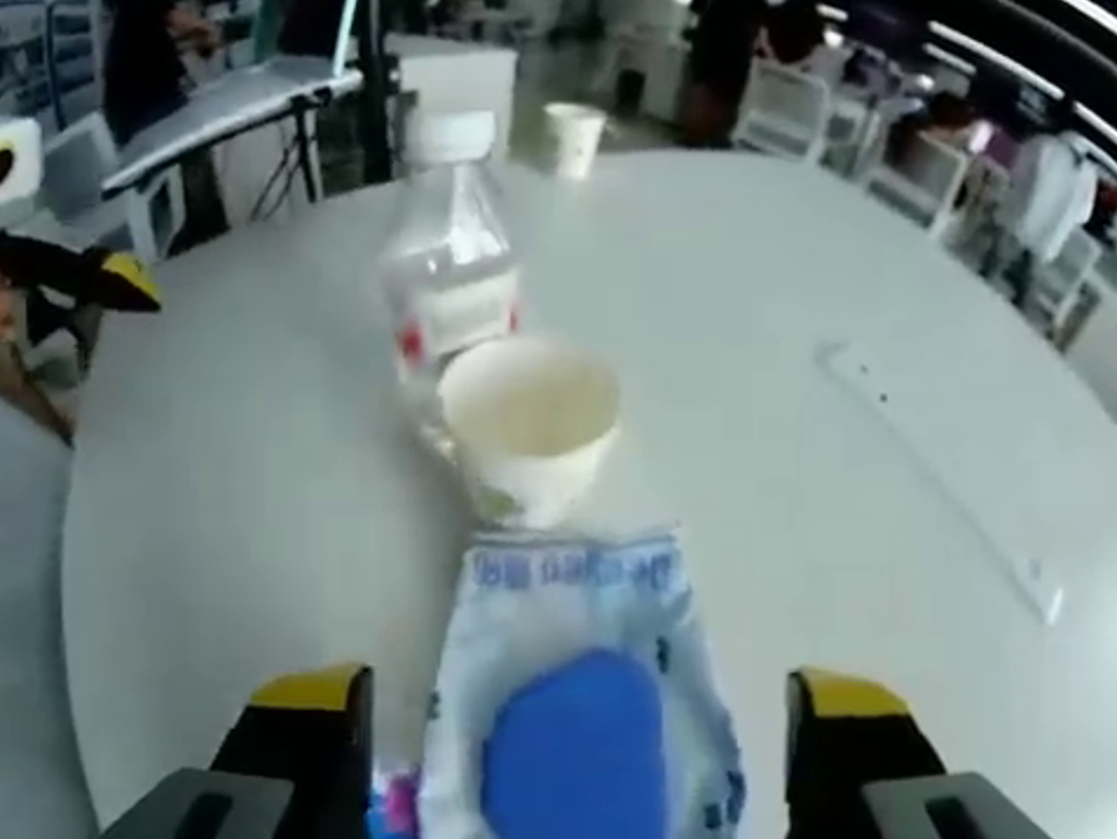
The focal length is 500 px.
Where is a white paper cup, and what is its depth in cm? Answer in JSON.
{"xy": [528, 401], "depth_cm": 21.0}
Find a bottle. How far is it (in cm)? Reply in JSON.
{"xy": [448, 258], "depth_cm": 17.2}
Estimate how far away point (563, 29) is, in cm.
301.5
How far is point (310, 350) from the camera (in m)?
0.31
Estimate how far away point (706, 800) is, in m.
0.17
